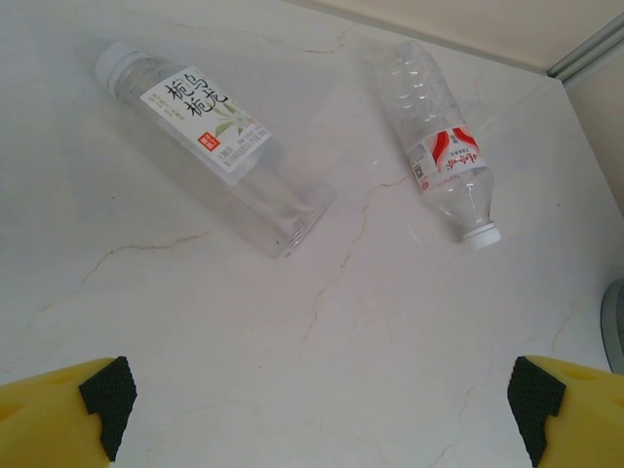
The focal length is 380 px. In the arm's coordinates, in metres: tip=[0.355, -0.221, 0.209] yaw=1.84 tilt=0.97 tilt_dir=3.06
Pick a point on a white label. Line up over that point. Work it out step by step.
White label: pixel (219, 136)
Spot straight below the gripper: (190, 400)
Gap right in the image ≈ -0.010 m (as if seen from straight overhead; perspective puts the point's pixel right of the landing spot)
Gap up in the image ≈ 0.169 m
Image right, in the arm's axes = (cos(yaw), sin(yaw)) = (cos(1.84), sin(1.84)) = (-0.266, 0.964)
Image up, in the arm's axes = (-sin(yaw), cos(yaw)) = (-0.964, -0.266)
Move = gap right × image right + gap up × image up = -0.010 × (-0.266, 0.964) + 0.169 × (-0.964, -0.266) = (-0.160, -0.055) m
New position = tip + move = (0.355, -0.221) + (-0.160, -0.055) = (0.195, -0.276) m
Distance to move = √((-0.160)² + (-0.055)²) = 0.169 m
Lined up already (within 0.02 m)? 0.169 ≥ 0.02, so no
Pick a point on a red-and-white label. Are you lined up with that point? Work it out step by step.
Red-and-white label: pixel (444, 161)
Spot straight below the gripper: (190, 400)
Gap right in the image ≈ 0.201 m
Gap up in the image ≈ 0.209 m
Image right, in the arm's axes = (cos(yaw), sin(yaw)) = (cos(1.84), sin(1.84)) = (-0.266, 0.964)
Image up, in the arm's axes = (-sin(yaw), cos(yaw)) = (-0.964, -0.266)
Move = gap right × image right + gap up × image up = 0.201 × (-0.266, 0.964) + 0.209 × (-0.964, -0.266) = (-0.255, 0.138) m
New position = tip + move = (0.355, -0.221) + (-0.255, 0.138) = (0.100, -0.083) m
Distance to move = √((-0.255)² + 0.138²) = 0.290 m
Lined up (within 0.02 m)? 0.290 ≥ 0.02, so no
